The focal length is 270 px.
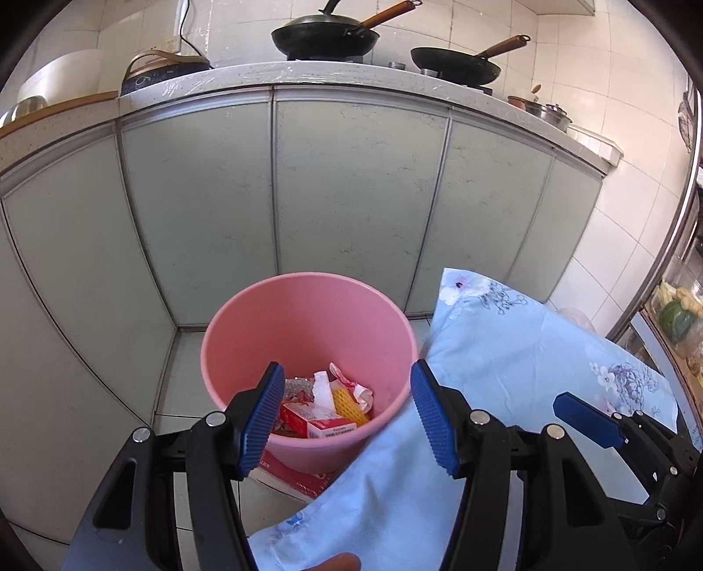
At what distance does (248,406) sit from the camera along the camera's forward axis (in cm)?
8.5

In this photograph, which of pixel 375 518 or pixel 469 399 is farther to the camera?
pixel 469 399

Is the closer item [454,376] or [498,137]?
[454,376]

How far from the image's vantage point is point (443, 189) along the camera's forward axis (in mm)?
630

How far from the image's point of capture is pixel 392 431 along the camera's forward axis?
20.8 centimetres

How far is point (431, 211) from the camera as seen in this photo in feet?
2.198

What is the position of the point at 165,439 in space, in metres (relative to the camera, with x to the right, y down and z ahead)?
(-0.062, 0.048, 0.066)

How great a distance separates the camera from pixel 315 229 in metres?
0.653

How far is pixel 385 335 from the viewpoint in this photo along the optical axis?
328mm

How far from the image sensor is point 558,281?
98.0 centimetres

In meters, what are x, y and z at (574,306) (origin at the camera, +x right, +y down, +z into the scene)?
(0.986, 0.038, 0.895)

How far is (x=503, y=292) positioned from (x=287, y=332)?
1.048 feet

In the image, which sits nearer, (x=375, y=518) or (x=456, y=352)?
(x=375, y=518)

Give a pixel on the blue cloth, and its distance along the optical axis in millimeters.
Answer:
(527, 351), 287 millimeters

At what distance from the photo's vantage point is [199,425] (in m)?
0.069

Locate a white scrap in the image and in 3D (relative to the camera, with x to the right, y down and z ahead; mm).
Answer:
(323, 388), at (-38, 124, 356)

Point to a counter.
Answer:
(307, 74)

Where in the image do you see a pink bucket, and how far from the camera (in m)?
(307, 325), 0.383 m

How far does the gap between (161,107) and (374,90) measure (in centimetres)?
46.1

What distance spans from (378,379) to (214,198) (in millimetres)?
525

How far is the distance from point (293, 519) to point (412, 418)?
140mm
